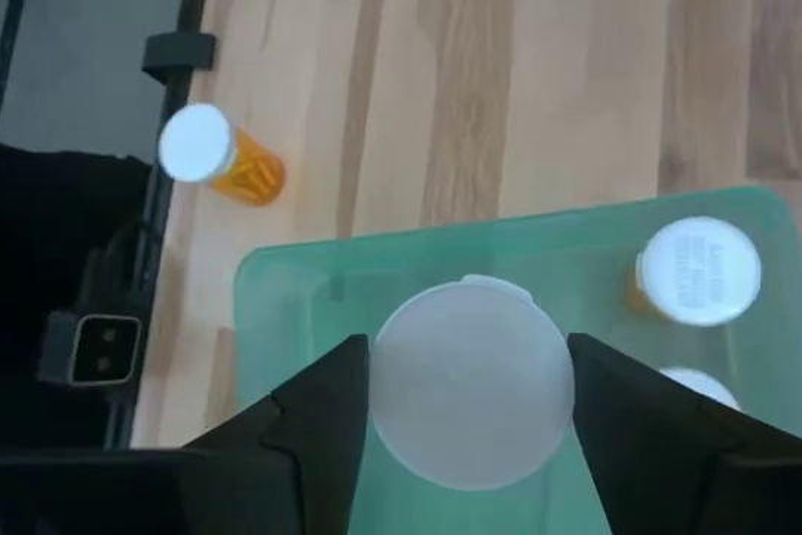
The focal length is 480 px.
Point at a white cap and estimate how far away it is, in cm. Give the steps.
Pixel: (697, 260)
Endpoints: (660, 230), (742, 312)
Span in the image = √((742 − 660)² + (312 − 230)²) = 116 px
Physical span ≈ 4.4 cm
Distance = focal length × physical span / span in the image = 480 × 4.4 / 116 = 18.2 cm
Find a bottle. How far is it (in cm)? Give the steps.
Pixel: (208, 153)
Endpoints: (168, 121), (266, 202)
Span in the image = √((266 − 168)² + (202 − 121)²) = 127 px
Physical span ≈ 7.3 cm
Distance = focal length × physical span / span in the image = 480 × 7.3 / 127 = 27.6 cm
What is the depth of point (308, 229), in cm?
31.3
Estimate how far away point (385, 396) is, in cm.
9.3
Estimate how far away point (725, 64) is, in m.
0.267
